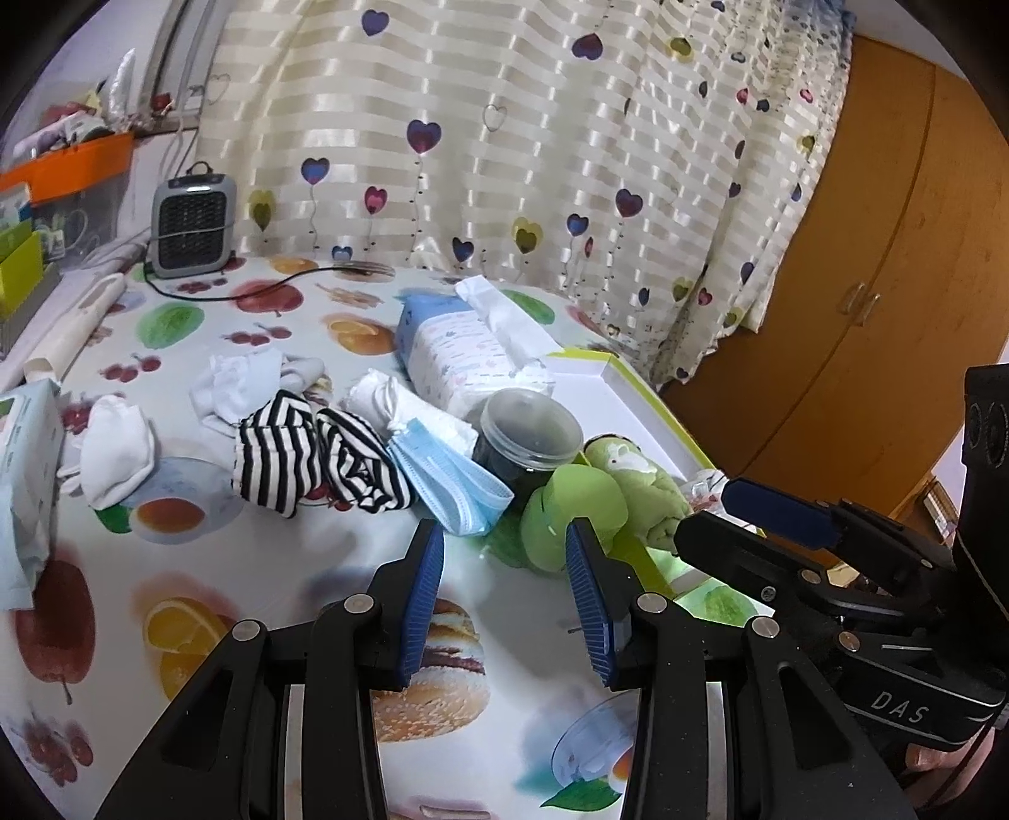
In the photo, does the green plush toy seen at (656, 505) lie right or left of the blue face mask seen at (460, 494)? right
Relative position in the image: is the striped cloth seen at (362, 474) right or left of the green plush toy seen at (656, 505)? left
